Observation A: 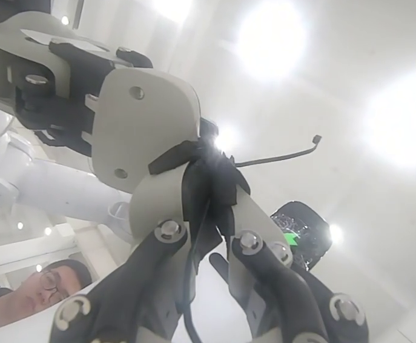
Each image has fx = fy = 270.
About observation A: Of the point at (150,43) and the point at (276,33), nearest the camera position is the point at (276,33).
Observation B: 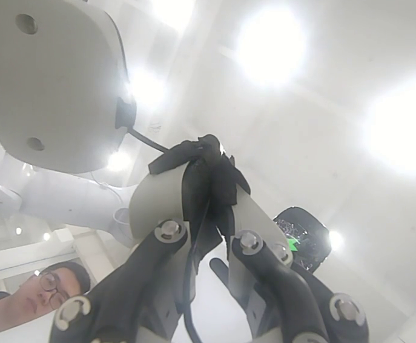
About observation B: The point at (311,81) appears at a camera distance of 15.0 ft.
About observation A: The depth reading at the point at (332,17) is 14.1 ft.
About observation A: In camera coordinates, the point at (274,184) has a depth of 16.7 ft.
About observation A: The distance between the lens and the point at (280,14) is 15.0 ft.
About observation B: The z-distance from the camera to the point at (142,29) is 17.0 ft.
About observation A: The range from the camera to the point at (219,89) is 17.0 ft.
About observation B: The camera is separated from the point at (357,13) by 13.7 ft.
